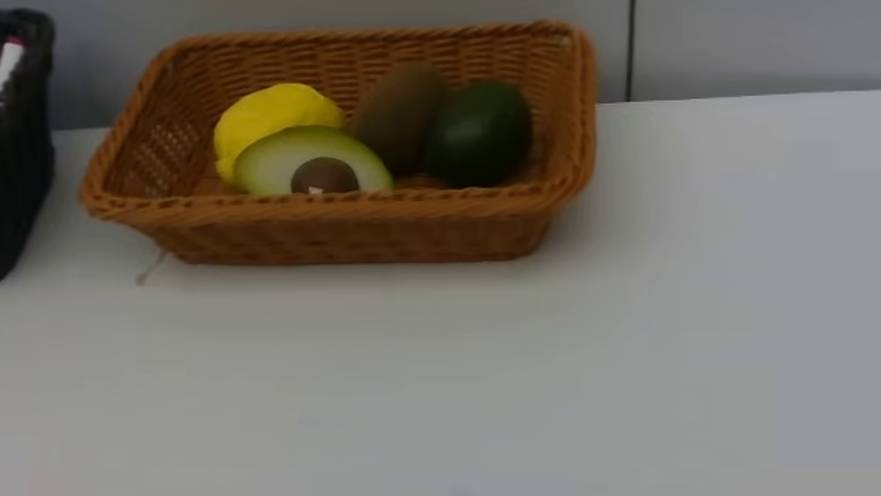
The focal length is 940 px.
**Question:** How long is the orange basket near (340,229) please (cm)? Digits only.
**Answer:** 28.8

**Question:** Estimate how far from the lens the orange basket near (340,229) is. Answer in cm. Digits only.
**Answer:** 52.6

